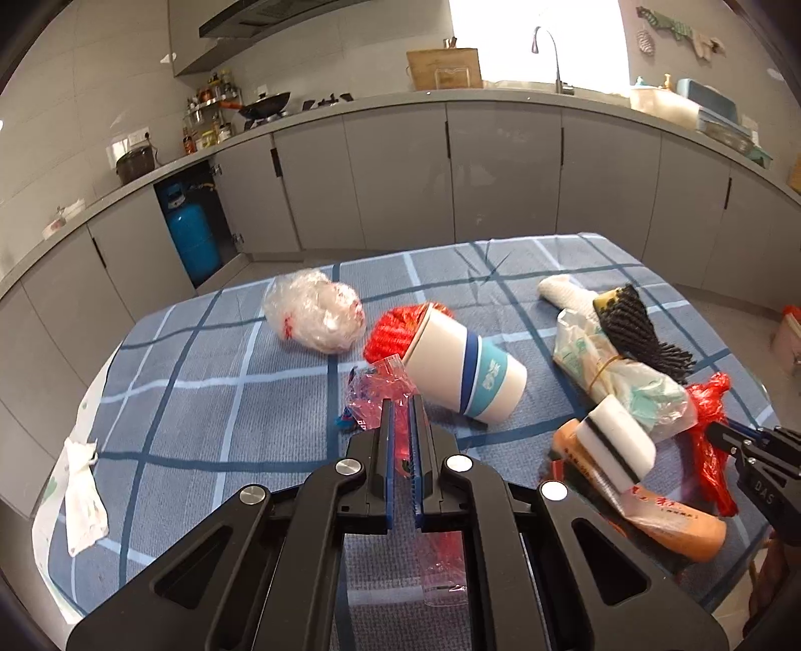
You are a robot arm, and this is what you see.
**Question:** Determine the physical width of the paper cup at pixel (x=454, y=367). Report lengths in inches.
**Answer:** 2 inches

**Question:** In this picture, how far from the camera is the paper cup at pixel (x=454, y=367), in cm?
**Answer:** 20 centimetres

